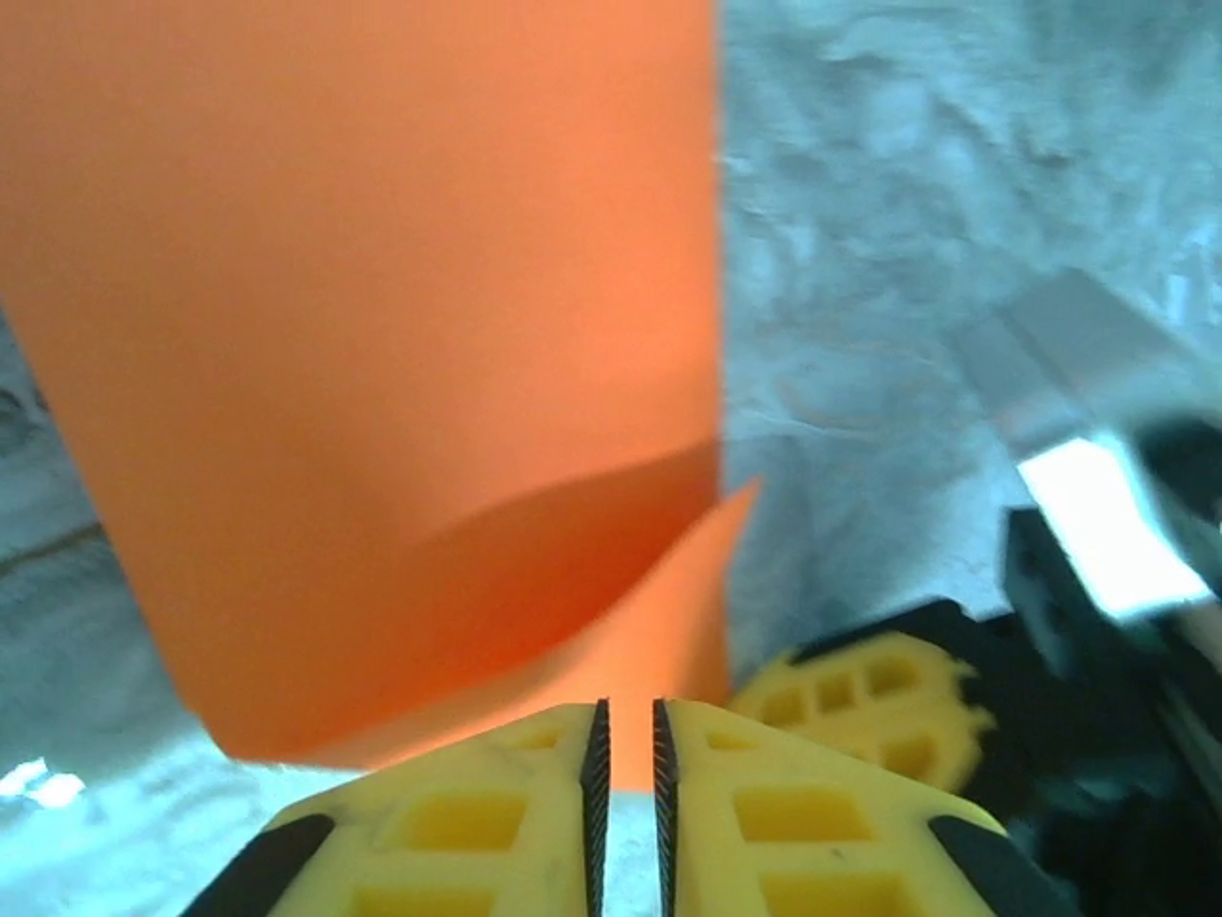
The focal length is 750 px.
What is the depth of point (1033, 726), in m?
0.124
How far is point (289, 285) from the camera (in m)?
0.087
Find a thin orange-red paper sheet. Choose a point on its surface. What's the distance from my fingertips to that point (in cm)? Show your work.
Where the fingertips would meet: pixel (630, 741), depth ≈ 9.3 cm
Thin orange-red paper sheet: pixel (358, 272), depth ≈ 9.2 cm
Ahead = object depth − fingertip depth = 9.2 − 9.3 = -0.1 cm
Right of the fingertips ≈ -3.4 cm
Down from the fingertips ≈ -5.8 cm
Straight-line distance = √(ahead² + right² + down²) = √((-0.1)² + (-3.4)² + (-5.8)²) = 6.7 cm
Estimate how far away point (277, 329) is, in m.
0.087
